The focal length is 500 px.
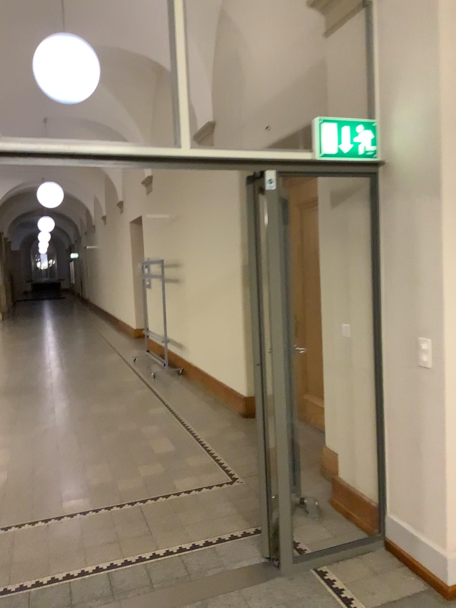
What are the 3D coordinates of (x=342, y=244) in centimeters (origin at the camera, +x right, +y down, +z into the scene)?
(70, -32, 306)

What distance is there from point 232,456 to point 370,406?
1.72 meters

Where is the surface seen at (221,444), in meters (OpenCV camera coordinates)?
(-0.06, 1.32, 4.53)

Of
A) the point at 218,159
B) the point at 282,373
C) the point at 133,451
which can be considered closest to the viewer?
the point at 218,159

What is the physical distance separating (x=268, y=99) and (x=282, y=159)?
208 cm

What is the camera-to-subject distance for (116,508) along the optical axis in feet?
11.3

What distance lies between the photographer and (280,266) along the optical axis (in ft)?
8.40

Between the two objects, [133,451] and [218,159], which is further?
[133,451]

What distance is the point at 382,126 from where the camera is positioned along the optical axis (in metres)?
2.63

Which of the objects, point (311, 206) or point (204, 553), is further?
point (311, 206)

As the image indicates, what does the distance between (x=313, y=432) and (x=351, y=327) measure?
26.5 inches

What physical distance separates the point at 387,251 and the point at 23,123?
1.87 m

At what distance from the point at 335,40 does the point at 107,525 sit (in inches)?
130

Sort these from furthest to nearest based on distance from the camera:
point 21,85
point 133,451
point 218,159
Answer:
point 133,451 > point 218,159 > point 21,85

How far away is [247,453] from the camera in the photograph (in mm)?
4285

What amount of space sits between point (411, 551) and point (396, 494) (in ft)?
0.94

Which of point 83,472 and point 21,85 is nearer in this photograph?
point 21,85

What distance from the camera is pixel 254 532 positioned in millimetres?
3072

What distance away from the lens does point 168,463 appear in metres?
4.16

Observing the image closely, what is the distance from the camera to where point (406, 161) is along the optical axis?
249 centimetres

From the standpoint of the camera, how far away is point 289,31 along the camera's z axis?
153 inches

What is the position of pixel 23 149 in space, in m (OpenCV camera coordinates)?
(-0.84, -0.61, 2.09)

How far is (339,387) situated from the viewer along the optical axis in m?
3.18
